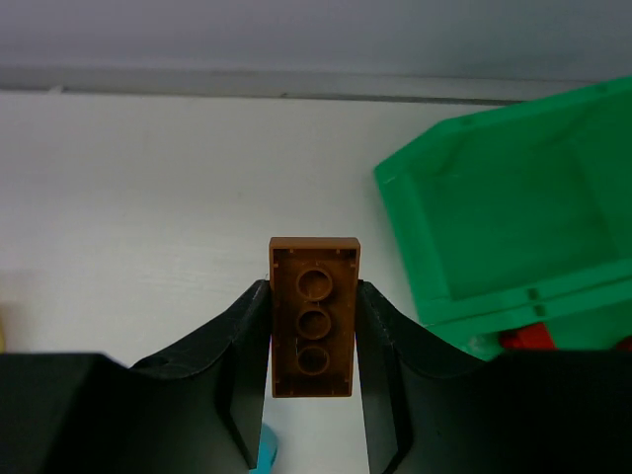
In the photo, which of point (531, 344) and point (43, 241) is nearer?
point (531, 344)

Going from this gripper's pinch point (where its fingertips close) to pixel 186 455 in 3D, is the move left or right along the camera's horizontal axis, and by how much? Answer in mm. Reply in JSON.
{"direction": "left", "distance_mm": 20}

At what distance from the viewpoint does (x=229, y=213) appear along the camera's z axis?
320 millimetres

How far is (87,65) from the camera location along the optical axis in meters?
0.364

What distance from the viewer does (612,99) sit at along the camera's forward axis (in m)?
0.250

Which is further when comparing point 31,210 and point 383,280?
point 31,210

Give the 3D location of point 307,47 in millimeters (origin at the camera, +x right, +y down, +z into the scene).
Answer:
(-4, -158, 327)

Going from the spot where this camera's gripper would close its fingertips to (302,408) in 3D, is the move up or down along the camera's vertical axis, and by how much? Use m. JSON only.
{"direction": "down", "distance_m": 0.106}

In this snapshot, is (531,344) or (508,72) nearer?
(531,344)

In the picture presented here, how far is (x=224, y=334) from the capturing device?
9.3 centimetres

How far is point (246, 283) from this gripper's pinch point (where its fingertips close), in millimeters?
167

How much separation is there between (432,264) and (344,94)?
0.581ft

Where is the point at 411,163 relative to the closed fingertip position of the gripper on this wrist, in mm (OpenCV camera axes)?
(69, -71, 121)

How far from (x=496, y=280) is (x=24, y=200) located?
0.396m

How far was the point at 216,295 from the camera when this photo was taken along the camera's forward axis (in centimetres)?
30.6

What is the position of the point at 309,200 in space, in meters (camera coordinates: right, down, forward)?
(-0.002, -0.028, 0.319)

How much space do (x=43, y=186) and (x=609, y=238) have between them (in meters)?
0.466

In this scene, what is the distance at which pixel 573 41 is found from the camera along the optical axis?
29.8 centimetres

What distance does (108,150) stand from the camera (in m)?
0.338

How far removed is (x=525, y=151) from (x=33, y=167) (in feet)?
1.363

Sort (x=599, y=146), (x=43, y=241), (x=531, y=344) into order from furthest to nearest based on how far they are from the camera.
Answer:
(x=43, y=241), (x=599, y=146), (x=531, y=344)

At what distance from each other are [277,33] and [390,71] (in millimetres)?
106

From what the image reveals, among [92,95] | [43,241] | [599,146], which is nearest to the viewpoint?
[599,146]

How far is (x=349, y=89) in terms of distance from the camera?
0.347 metres

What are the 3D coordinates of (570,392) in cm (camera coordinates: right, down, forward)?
(2.1, 1.3, 3.2)

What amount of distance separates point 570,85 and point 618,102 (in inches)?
4.05

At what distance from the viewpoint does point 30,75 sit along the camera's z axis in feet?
1.195
